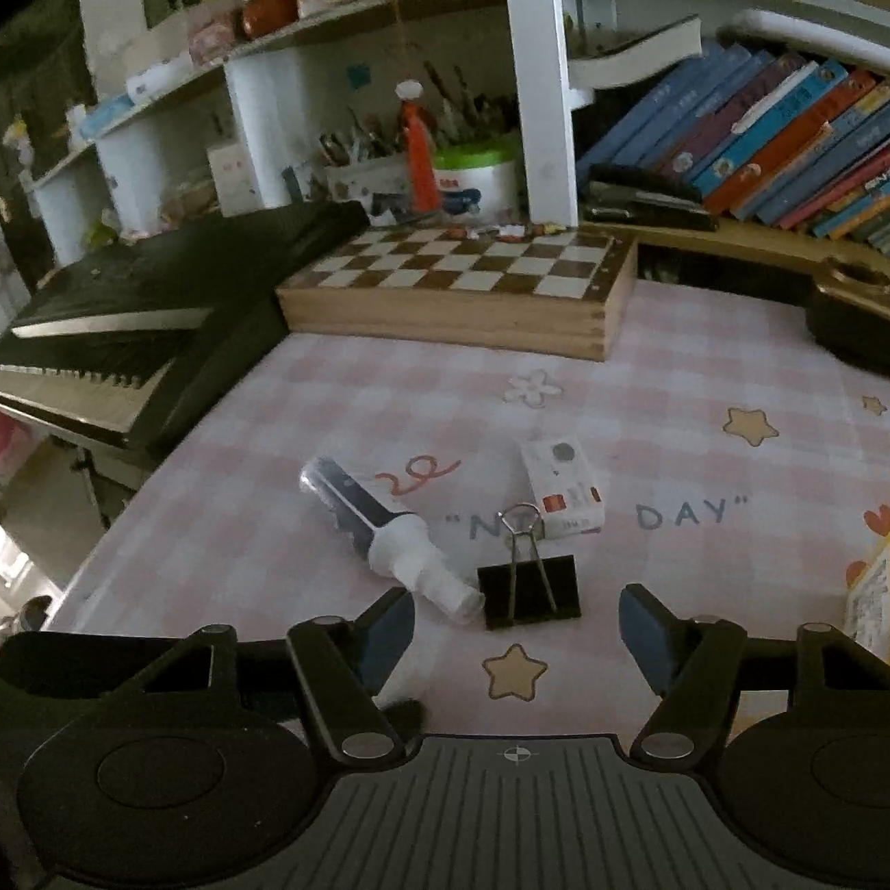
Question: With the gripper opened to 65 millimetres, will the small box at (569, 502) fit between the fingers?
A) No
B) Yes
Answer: B) Yes

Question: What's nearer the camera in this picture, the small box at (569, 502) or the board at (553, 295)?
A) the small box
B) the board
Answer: A) the small box

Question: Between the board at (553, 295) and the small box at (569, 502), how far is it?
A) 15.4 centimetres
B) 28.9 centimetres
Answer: A) 15.4 centimetres

